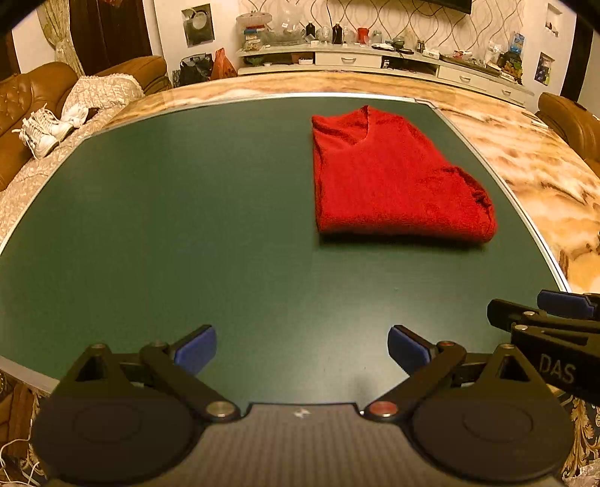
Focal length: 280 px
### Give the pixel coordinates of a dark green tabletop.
column 187, row 224

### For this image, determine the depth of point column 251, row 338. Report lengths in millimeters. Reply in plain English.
The camera is 207 mm from point column 251, row 338.

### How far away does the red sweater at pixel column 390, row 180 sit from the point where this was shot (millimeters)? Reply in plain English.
About 280 mm from the camera.

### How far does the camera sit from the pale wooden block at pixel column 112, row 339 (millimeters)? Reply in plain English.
This image doesn't seem to have a pale wooden block in it.

